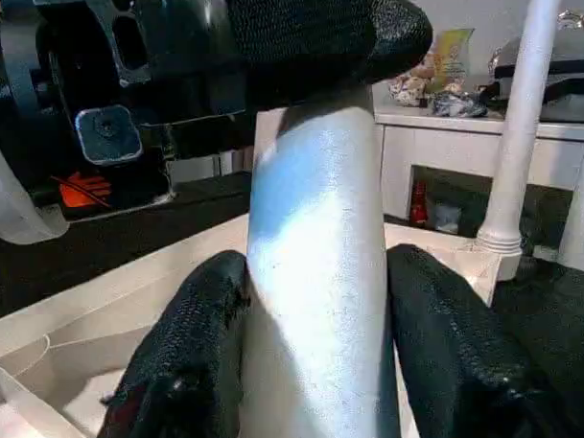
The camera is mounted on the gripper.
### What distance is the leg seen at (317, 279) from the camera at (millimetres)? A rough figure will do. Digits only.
92

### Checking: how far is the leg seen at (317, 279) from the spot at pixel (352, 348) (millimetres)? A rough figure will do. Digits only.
18

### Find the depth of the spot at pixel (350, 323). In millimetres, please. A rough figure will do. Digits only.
89

